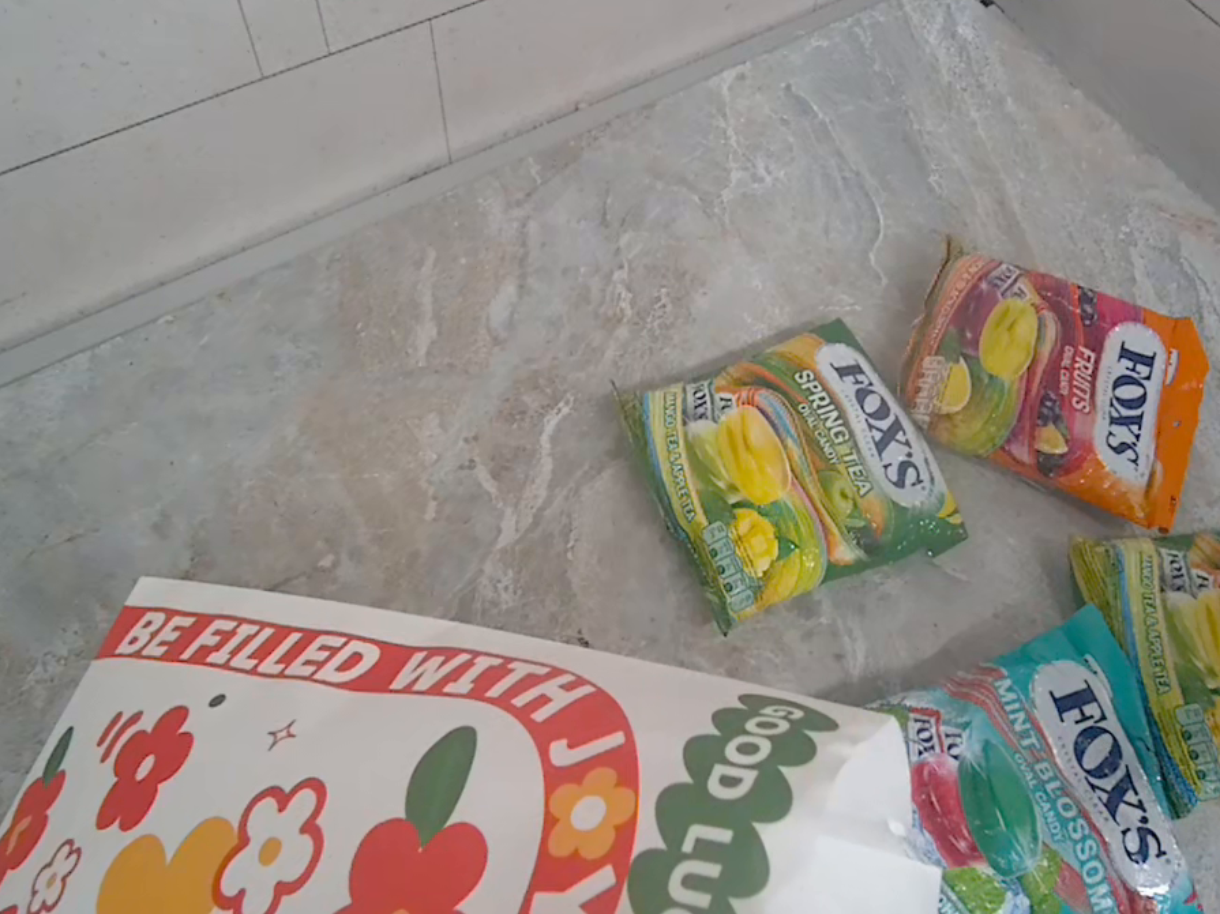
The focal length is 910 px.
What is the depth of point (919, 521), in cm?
45.9
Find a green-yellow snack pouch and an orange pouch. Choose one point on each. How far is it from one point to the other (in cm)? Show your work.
Green-yellow snack pouch: pixel (787, 461), depth ≈ 44.9 cm
Orange pouch: pixel (1051, 380), depth ≈ 49.2 cm
Offset across the image ≈ 15.6 cm
Depth offset = 49.2 - 44.9 = 4.3 cm
Total distance = sqrt(offset across the image^2 + depth offset^2) = sqrt(15.6^2 + 4.3^2) = 16.2 cm
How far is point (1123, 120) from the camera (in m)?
0.711
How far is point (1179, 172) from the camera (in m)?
0.692
